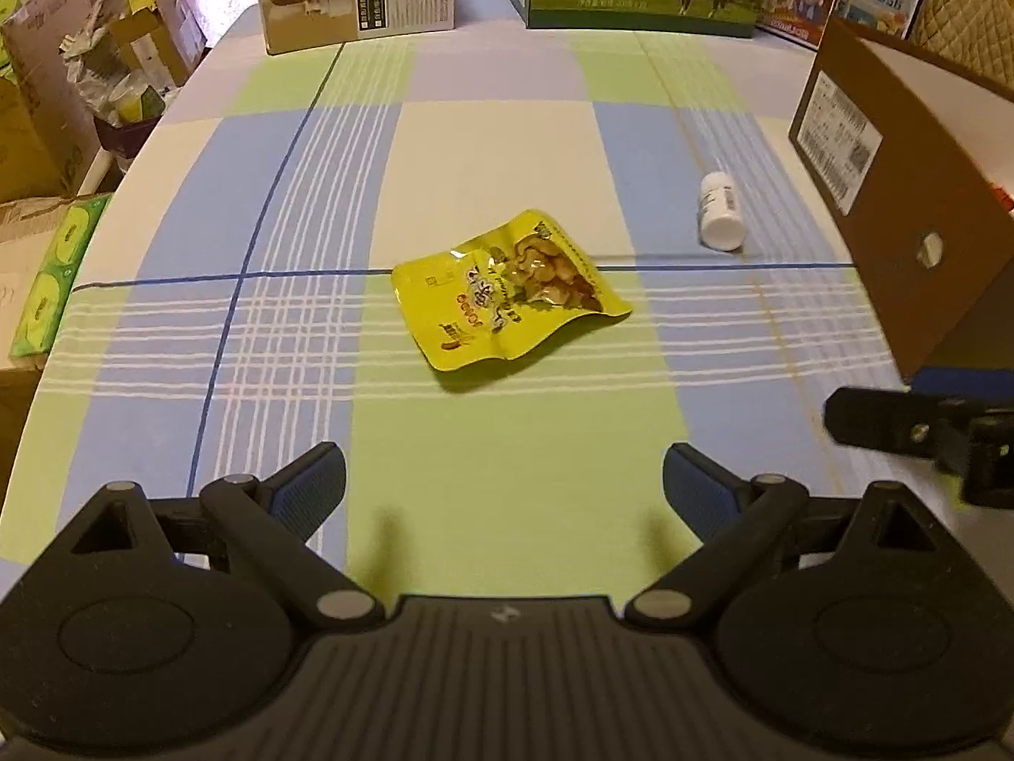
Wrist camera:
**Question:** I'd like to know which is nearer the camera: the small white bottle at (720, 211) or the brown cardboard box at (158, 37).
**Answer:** The small white bottle, by the look of it.

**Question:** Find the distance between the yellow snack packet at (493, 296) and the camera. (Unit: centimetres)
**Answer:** The camera is 26 cm from the yellow snack packet at (493, 296).

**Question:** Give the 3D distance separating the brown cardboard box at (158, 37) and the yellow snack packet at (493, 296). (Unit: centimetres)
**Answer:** approx 90 cm

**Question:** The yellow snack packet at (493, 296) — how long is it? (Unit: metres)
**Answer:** About 0.10 m.

